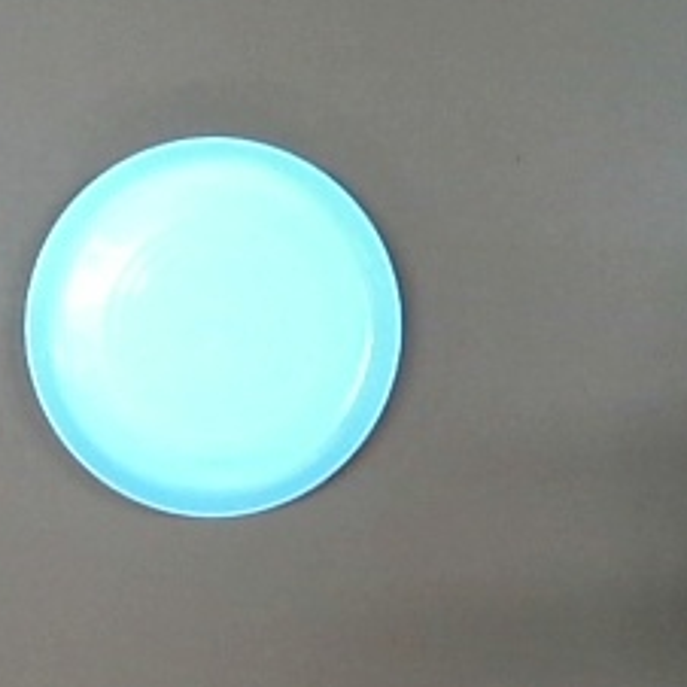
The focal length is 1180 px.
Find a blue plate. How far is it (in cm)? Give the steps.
Location: (211, 299)
Edges: (212, 138), (212, 515)
Size in the image = 515 - 138 = 377 px
True size ≈ 18.5 cm
Distance from the camera = focal length · true size / size in the image = 1180 · 18.5 / 377 = 57.9 cm
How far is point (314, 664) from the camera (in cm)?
61.9
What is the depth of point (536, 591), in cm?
60.8
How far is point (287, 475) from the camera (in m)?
0.595
